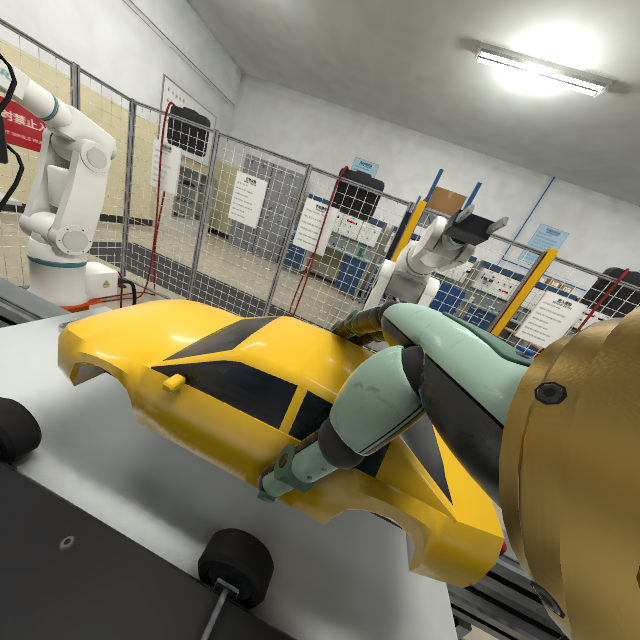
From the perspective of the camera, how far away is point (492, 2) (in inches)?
76.12

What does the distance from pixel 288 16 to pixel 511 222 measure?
15.016ft

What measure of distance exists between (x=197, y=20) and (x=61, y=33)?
2056 mm

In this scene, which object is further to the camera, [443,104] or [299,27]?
[443,104]

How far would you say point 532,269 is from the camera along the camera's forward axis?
1.30m

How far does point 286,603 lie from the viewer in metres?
0.13

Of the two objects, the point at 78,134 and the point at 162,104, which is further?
the point at 162,104

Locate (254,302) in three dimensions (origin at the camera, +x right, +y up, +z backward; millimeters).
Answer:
(-770, 206, -2746)

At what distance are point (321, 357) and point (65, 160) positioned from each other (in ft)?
4.59

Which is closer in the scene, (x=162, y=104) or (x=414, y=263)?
(x=414, y=263)

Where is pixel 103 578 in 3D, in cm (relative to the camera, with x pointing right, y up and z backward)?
(-9.8, -11.7, -10.6)

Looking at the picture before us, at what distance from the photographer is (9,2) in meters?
2.08

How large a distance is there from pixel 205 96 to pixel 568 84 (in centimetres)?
511.4

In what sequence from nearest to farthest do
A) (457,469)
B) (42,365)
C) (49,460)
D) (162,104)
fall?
(457,469) → (49,460) → (42,365) → (162,104)

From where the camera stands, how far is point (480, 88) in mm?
2800

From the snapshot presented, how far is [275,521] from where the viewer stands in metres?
0.16

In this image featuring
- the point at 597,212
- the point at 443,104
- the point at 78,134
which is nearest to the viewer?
the point at 78,134

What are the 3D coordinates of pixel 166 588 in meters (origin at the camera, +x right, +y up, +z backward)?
(-0.072, -0.126, -0.110)

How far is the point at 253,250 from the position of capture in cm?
509.9

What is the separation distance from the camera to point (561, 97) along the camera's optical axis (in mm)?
2511

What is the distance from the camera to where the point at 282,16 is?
2901 millimetres

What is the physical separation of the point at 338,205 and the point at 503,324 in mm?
1221

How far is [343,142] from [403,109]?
1181 millimetres
